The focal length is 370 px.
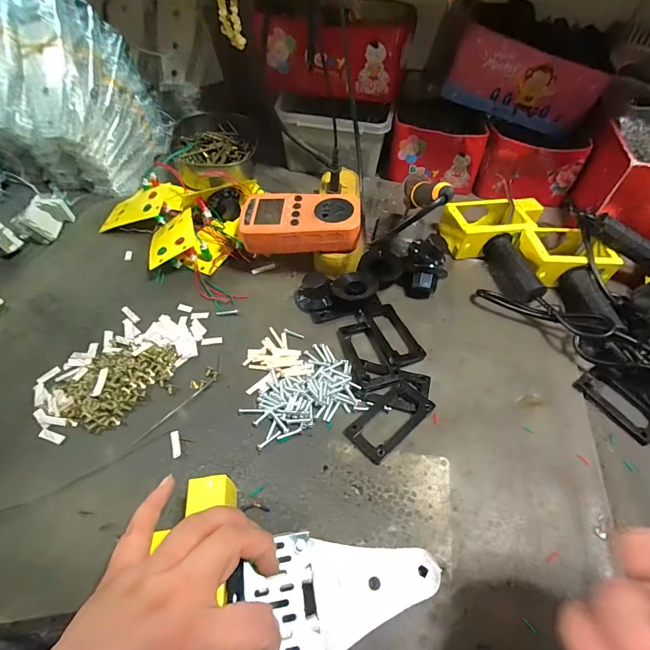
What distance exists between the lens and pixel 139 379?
34.8 cm

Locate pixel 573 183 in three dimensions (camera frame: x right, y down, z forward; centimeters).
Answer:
(35.3, -20.0, 51.9)

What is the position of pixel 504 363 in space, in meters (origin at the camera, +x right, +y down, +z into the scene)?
(0.183, 0.040, 0.368)

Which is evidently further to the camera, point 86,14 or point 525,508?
point 86,14

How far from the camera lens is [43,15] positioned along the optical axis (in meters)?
0.438

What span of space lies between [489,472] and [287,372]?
198mm

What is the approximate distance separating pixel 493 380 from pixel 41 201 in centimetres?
57.0

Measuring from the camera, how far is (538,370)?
0.362 m

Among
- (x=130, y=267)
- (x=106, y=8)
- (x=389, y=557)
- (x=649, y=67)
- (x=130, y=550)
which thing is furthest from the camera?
(x=106, y=8)

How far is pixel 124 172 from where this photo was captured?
21.36 inches

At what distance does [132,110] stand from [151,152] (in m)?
0.061

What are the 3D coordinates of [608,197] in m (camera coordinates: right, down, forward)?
(0.344, -0.154, 0.441)

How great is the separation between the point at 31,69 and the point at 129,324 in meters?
0.346

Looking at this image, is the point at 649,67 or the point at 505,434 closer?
the point at 505,434

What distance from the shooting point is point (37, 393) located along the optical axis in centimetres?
33.1

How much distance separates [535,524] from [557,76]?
1.802ft

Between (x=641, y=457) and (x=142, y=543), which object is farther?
(x=641, y=457)

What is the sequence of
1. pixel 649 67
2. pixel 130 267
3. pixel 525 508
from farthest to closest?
1. pixel 649 67
2. pixel 130 267
3. pixel 525 508

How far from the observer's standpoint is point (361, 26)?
1.656 feet

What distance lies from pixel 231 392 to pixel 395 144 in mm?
419

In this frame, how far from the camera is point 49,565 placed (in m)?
0.264

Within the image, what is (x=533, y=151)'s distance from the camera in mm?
491

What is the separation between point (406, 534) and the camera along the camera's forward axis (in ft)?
0.887
